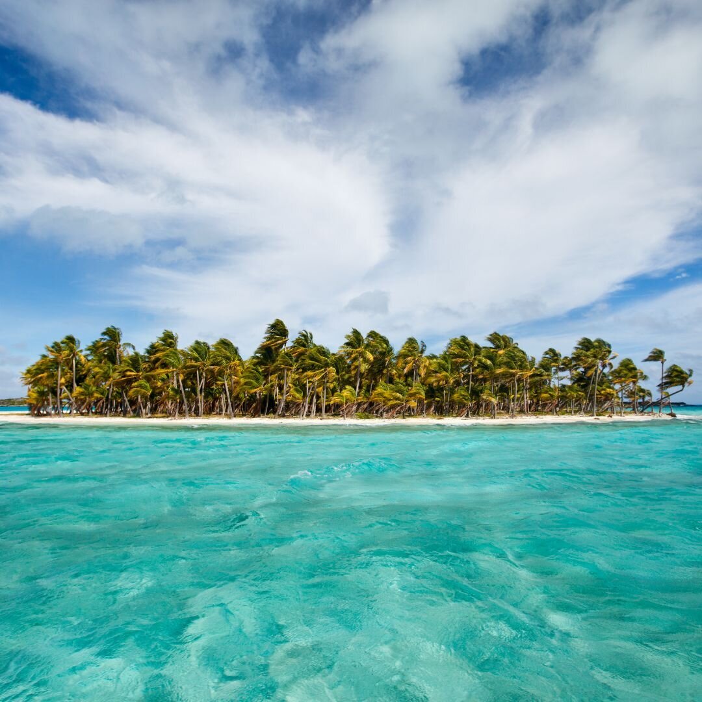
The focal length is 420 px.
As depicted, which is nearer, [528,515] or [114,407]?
[528,515]

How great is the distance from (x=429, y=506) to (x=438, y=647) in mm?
6929

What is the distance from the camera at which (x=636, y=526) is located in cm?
1023

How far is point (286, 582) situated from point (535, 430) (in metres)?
44.8

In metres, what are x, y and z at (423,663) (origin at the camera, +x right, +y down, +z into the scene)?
(0.85, 3.65, 4.93)

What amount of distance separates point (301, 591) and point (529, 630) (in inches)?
132

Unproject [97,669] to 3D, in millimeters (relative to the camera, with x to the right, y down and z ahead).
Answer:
(-2861, 3594, 4762)

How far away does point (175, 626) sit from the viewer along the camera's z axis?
5641 mm

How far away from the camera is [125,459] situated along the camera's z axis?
21.8 meters

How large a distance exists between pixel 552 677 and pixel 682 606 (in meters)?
3.25

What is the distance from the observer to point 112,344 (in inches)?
2672

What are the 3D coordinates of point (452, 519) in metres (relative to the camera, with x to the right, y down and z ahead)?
(2.55, 4.26, 10.67)

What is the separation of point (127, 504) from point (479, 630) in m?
10.6

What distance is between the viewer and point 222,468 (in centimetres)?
1864

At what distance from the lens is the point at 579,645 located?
17.2 feet

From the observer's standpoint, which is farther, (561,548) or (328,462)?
(328,462)

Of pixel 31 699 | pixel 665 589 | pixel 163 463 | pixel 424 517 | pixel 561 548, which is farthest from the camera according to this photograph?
pixel 163 463

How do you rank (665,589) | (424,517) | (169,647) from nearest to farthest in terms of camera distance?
(169,647)
(665,589)
(424,517)

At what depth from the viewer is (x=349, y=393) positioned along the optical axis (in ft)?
208

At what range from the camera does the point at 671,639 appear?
5.42m

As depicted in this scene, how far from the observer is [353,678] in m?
4.64

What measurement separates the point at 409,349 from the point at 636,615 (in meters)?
65.5
